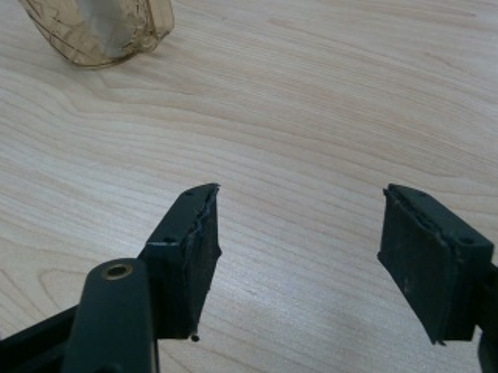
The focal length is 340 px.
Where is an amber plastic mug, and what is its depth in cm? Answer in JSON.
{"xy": [98, 31], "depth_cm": 21.8}
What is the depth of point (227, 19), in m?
0.261
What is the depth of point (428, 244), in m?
0.080
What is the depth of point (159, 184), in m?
0.183
